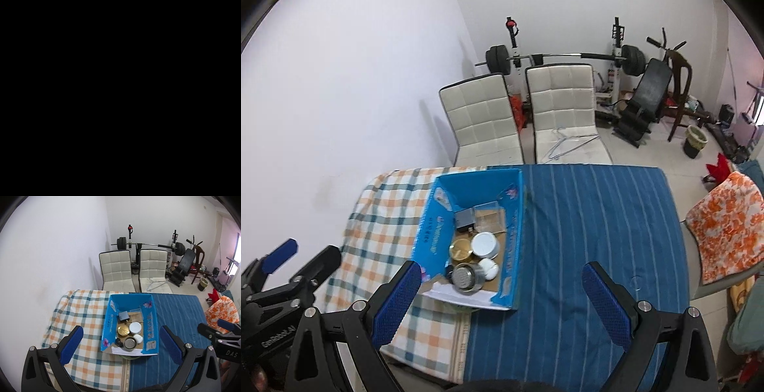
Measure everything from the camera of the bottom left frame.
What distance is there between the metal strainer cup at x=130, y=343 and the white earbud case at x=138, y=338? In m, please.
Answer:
0.071 meters
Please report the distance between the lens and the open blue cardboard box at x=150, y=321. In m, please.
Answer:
0.465 meters
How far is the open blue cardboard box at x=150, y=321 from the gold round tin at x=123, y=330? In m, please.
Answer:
0.155 meters
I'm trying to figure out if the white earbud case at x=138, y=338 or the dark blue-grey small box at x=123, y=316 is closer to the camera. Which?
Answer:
The white earbud case
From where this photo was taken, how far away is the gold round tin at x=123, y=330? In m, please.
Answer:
0.483 meters
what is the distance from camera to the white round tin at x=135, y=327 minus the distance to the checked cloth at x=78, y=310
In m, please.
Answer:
-0.138 meters
